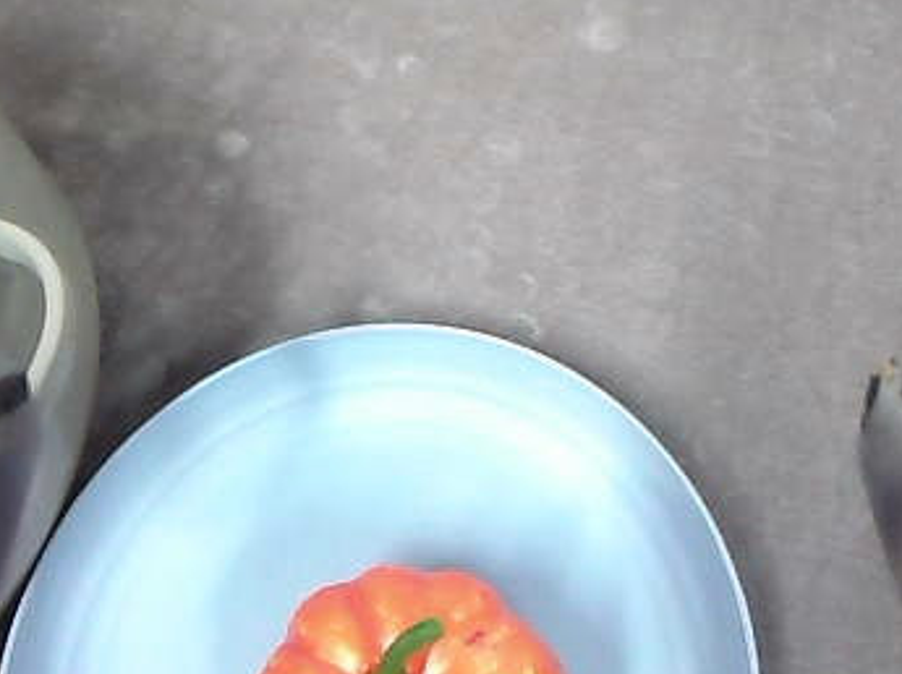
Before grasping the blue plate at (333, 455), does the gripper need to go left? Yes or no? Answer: yes
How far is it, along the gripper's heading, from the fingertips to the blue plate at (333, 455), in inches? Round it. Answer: Approximately 8 inches.
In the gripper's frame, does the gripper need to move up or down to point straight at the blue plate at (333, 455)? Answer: Down.
